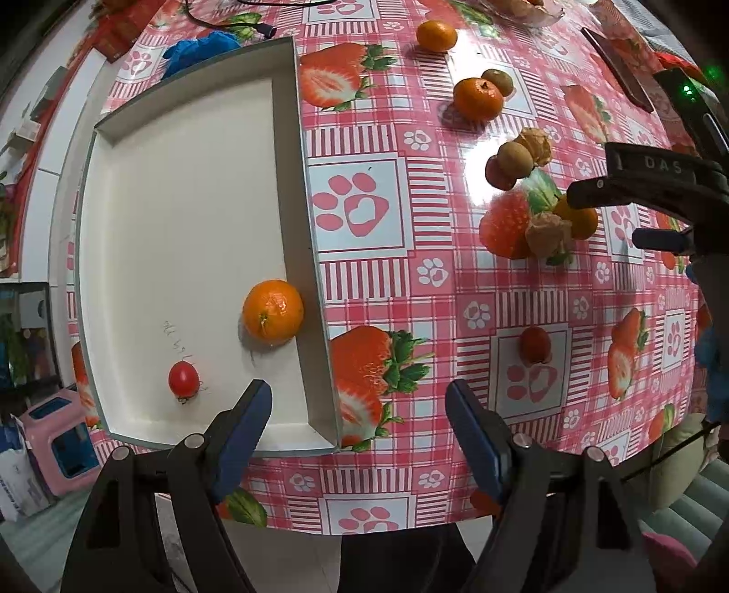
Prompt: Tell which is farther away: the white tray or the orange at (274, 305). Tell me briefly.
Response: The white tray, by depth.

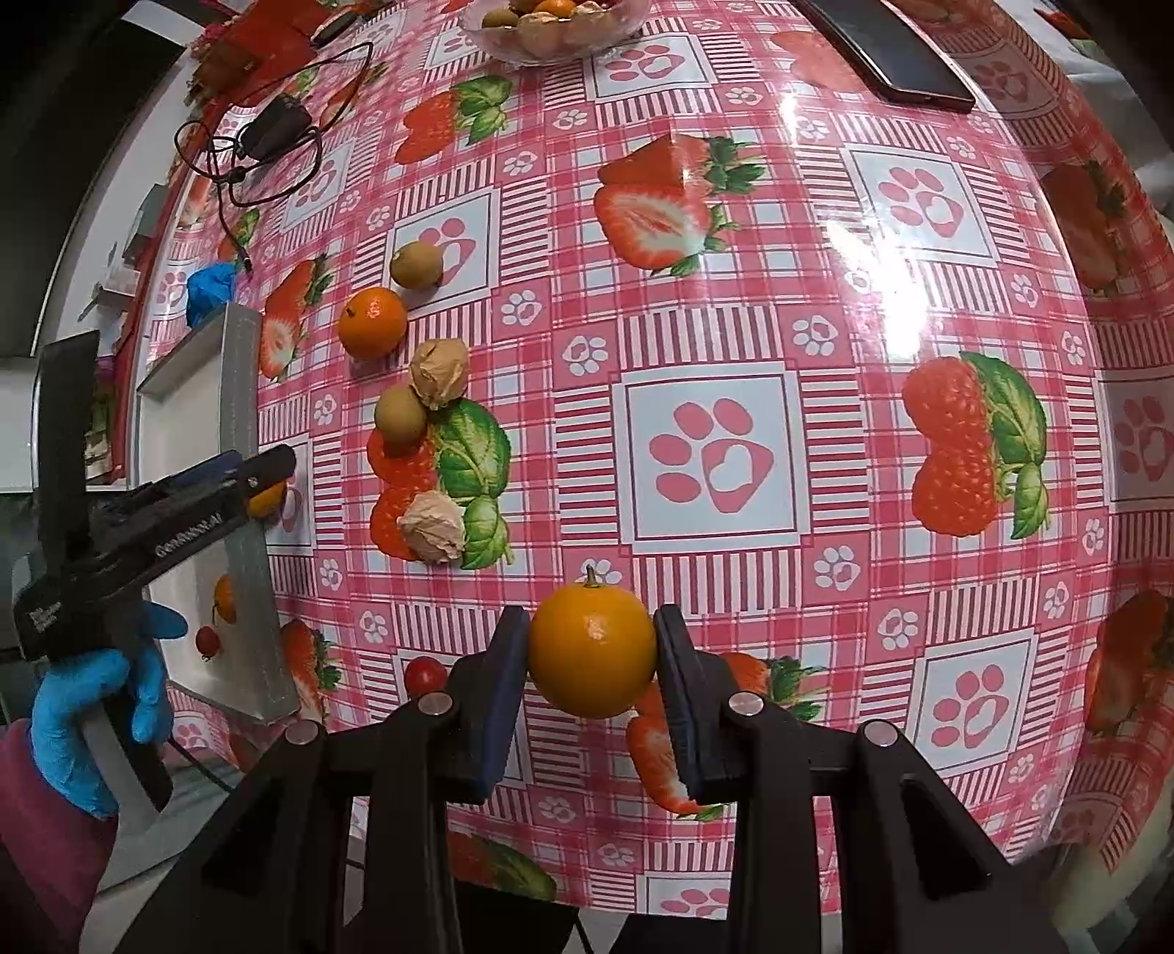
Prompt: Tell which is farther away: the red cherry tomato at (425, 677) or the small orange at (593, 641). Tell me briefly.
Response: The red cherry tomato, by depth.

